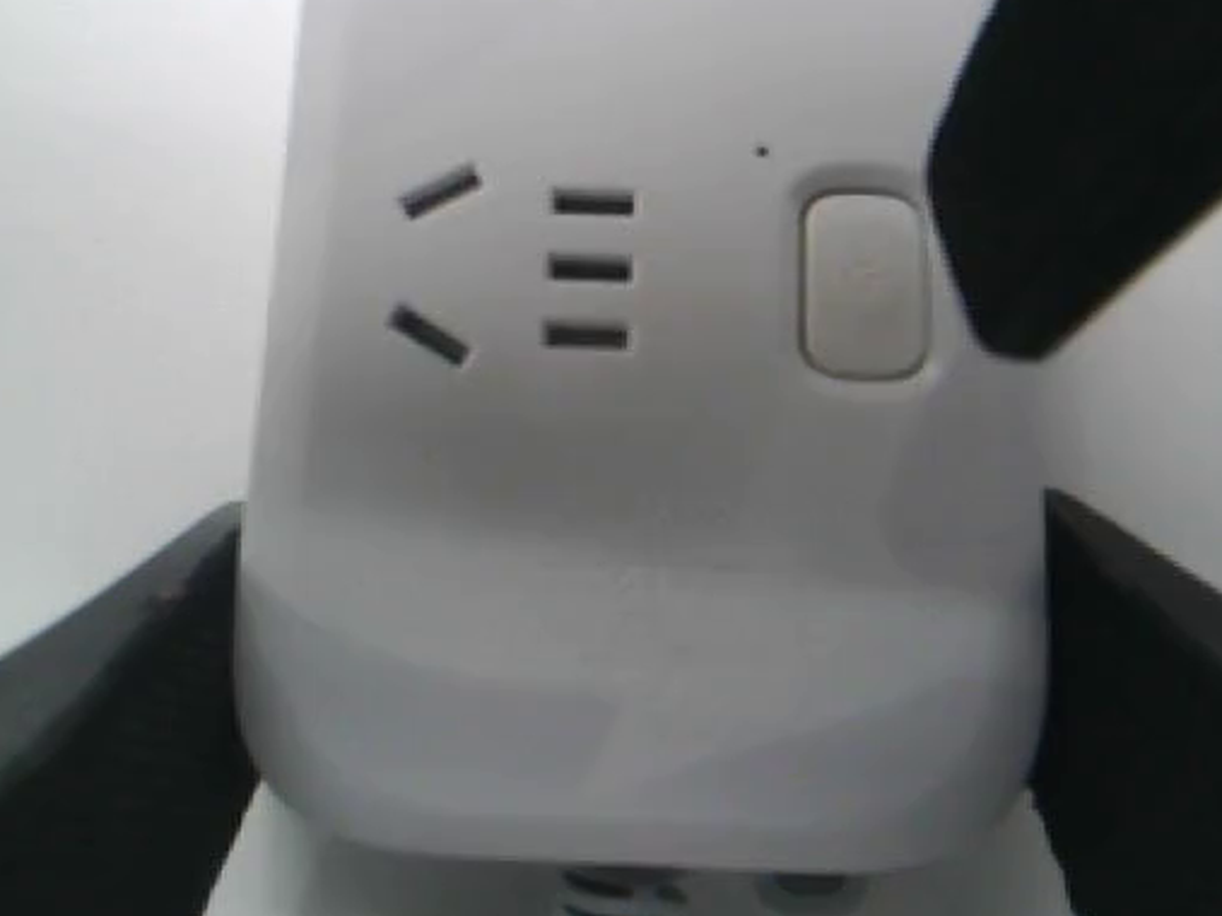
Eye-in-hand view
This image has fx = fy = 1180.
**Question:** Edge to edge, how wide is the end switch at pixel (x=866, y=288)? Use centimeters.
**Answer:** 1.1 cm

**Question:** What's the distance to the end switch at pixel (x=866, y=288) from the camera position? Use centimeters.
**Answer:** 10.3 cm

